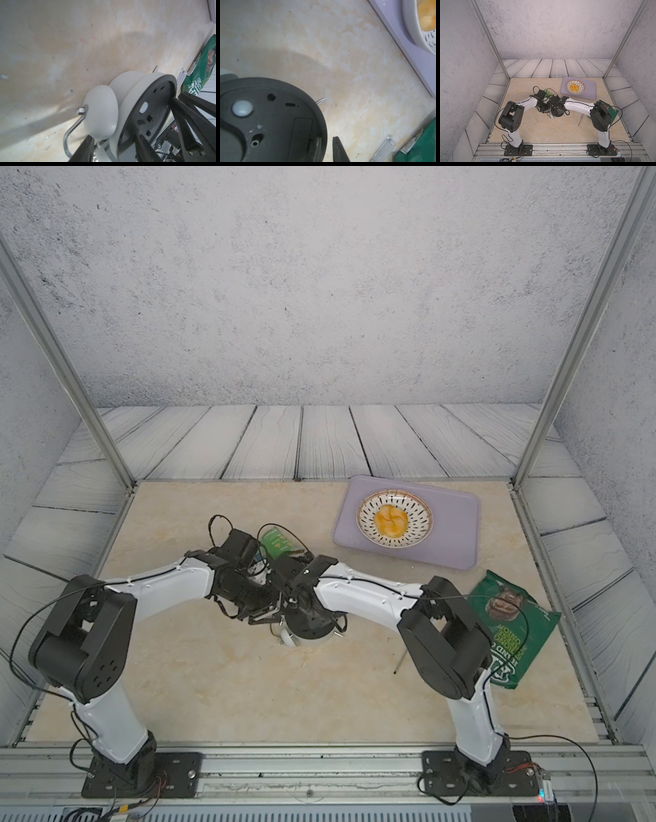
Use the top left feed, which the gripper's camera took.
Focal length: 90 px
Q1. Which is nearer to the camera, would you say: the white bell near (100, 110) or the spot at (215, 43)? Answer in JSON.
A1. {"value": "white bell near (100, 110)"}

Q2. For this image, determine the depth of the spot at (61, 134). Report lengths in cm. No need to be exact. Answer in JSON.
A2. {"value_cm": 10}

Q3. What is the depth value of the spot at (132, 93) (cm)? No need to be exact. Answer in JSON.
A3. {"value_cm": 8}

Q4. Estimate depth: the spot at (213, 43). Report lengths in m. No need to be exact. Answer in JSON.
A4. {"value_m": 0.30}

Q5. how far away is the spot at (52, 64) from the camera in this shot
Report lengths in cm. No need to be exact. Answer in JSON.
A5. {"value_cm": 8}

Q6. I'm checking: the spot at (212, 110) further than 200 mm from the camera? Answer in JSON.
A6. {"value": false}

